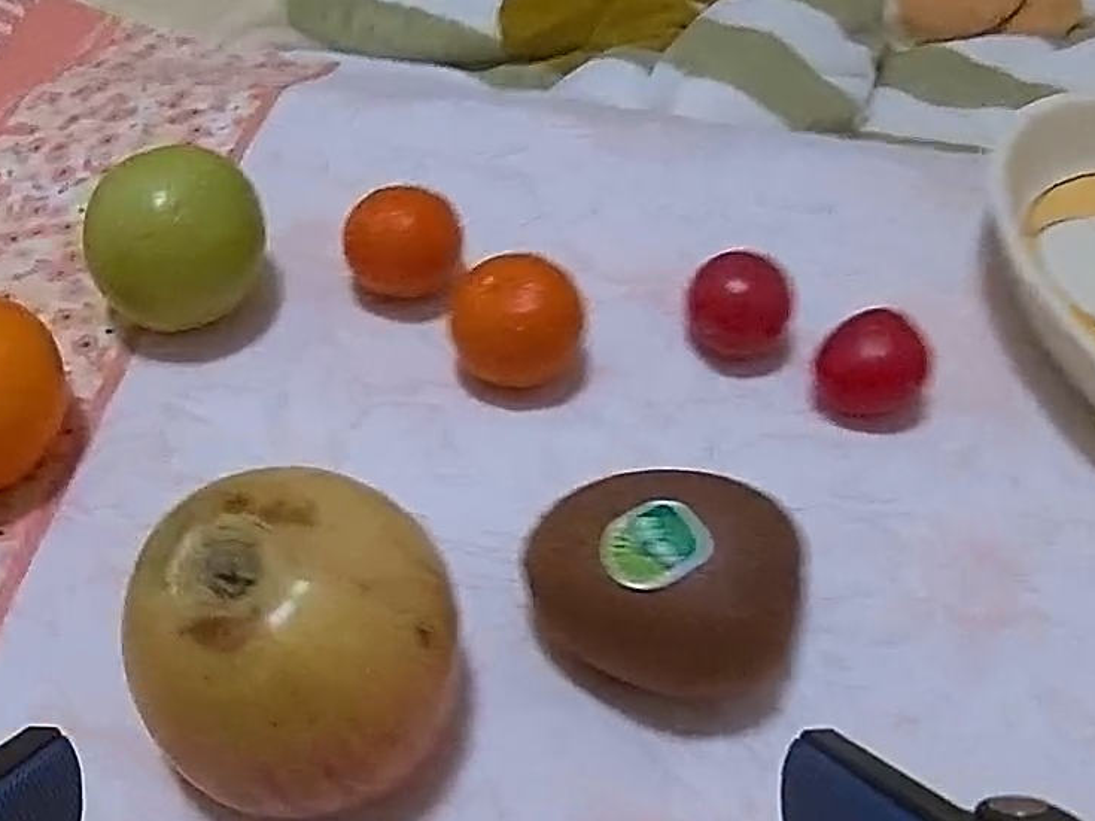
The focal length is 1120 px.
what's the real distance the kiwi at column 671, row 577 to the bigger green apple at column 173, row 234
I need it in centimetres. ~16.6 cm
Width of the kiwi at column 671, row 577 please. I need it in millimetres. Somewhere near 61 mm.
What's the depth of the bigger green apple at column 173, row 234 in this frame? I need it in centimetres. Its depth is about 29.9 cm.
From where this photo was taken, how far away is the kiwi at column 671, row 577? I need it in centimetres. Maybe 22.3 cm.
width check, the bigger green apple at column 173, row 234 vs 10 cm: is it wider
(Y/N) N
